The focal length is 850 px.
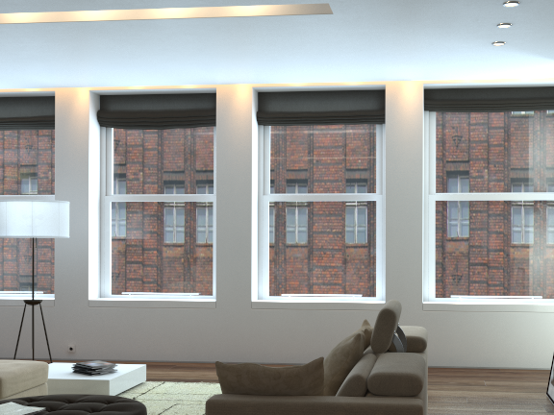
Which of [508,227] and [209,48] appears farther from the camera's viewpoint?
[508,227]

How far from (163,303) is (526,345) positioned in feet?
12.9

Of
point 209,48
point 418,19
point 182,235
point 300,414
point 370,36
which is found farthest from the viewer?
point 182,235

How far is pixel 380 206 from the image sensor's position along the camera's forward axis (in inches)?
368

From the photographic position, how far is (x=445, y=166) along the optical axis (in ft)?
30.4

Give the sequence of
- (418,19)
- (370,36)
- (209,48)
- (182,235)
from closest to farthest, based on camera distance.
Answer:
(418,19)
(370,36)
(209,48)
(182,235)

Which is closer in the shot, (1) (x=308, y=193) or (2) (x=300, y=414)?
(2) (x=300, y=414)

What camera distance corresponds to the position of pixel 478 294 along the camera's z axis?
912 centimetres

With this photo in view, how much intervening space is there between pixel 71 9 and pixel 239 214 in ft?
11.5

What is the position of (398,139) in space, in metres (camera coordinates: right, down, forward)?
(1.29, -0.72, 9.01)

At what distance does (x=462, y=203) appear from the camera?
362 inches

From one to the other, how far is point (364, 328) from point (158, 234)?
4687 mm

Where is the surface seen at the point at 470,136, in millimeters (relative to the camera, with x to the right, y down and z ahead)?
(2118, -773, 9237)

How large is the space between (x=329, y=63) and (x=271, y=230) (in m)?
2.27

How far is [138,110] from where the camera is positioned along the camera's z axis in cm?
984

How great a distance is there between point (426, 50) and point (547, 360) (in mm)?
3527

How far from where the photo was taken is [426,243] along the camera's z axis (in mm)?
9239

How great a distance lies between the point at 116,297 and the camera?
986cm

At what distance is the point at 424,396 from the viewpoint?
171 inches

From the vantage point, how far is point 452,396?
7168 millimetres

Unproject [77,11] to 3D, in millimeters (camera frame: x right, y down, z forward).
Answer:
(-1444, -1426, 6368)

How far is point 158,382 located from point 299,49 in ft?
10.8
